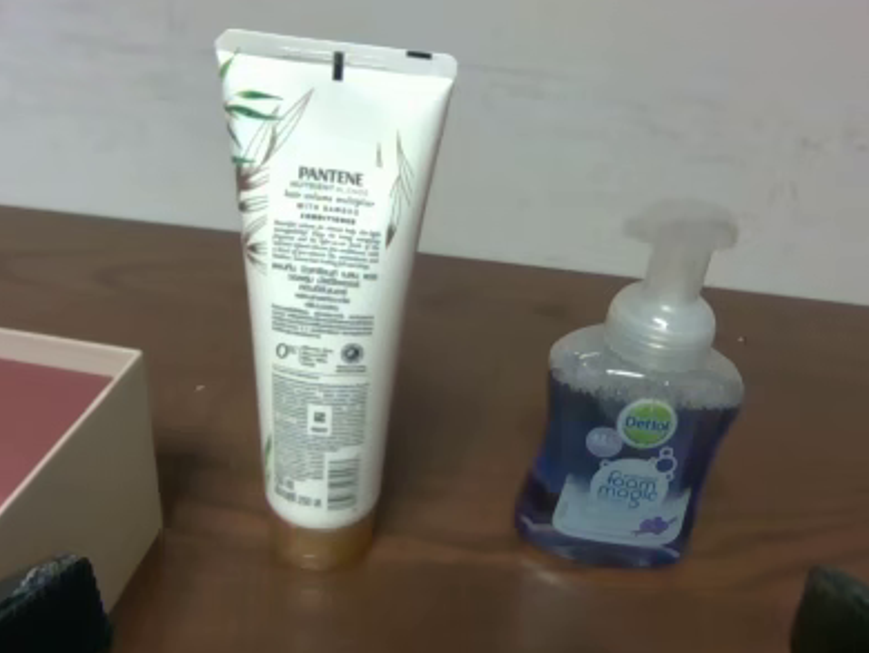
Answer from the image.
(1) To carry something from the Pantene tube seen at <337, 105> over to the soap bottle seen at <645, 384>, which direction in the camera image does the arm travel, left or right?
Solution: Right.
(2) Which piece, left or right, would the Pantene tube land in if the picture were sliced top to bottom at a point between the Pantene tube and the soap bottle seen at <645, 384>?
Solution: Left.
